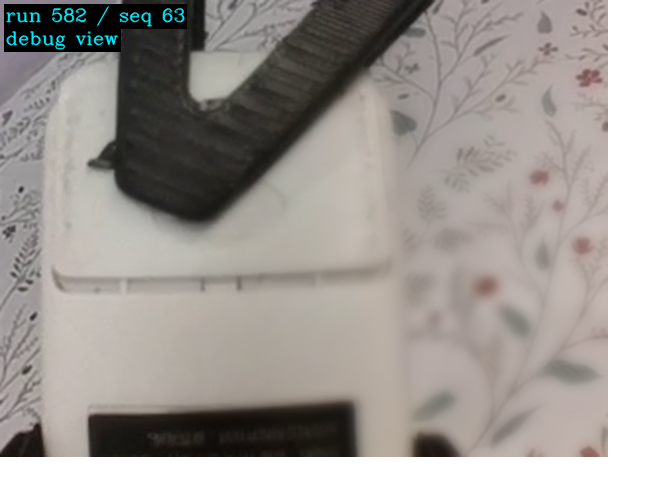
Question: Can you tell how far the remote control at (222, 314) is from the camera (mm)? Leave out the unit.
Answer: 92

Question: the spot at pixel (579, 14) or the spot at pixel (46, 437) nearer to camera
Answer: spot at pixel (46, 437)

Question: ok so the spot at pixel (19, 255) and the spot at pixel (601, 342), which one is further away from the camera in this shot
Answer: spot at pixel (19, 255)

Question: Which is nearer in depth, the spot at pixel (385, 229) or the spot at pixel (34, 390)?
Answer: spot at pixel (385, 229)

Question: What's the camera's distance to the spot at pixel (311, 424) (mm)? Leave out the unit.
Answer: 90

